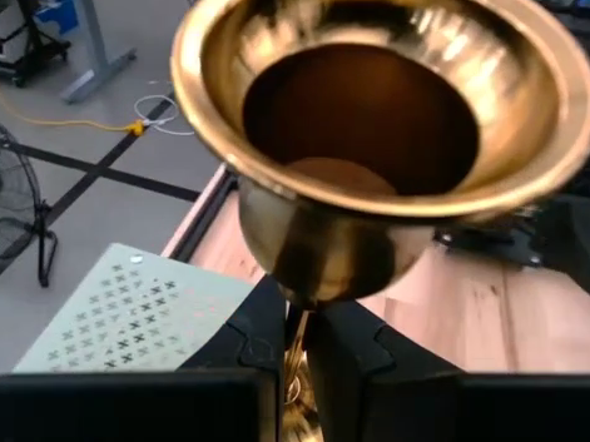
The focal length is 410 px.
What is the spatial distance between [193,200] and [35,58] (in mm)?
1543

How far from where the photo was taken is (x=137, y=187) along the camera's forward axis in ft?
5.966

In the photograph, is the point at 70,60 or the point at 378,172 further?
the point at 70,60

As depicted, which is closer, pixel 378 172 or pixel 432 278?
pixel 378 172

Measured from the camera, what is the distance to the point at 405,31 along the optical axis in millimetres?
72

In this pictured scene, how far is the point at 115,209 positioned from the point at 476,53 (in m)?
1.828

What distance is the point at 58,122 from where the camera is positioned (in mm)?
2110

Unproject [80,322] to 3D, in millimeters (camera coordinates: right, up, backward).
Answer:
(-157, -74, -281)

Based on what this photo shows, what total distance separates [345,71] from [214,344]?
0.176 feet

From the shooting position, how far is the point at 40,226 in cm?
130.4

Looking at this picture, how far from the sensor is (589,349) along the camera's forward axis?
48.4 cm

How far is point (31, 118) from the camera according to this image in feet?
6.939

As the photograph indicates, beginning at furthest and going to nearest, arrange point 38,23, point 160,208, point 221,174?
point 38,23, point 160,208, point 221,174

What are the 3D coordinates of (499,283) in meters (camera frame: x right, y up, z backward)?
(0.259, -0.080, -0.540)

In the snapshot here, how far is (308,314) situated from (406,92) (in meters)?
0.048

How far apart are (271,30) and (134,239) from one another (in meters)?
1.667

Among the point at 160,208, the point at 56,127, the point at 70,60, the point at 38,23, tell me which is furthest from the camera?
the point at 70,60

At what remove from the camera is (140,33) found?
2.950m

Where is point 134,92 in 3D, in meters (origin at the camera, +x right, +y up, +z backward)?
(-0.977, 0.786, -2.390)

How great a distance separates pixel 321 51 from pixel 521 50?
0.031m

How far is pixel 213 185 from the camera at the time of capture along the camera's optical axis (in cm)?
60.1

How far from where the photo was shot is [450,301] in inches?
20.24

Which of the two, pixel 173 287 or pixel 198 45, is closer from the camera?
pixel 198 45
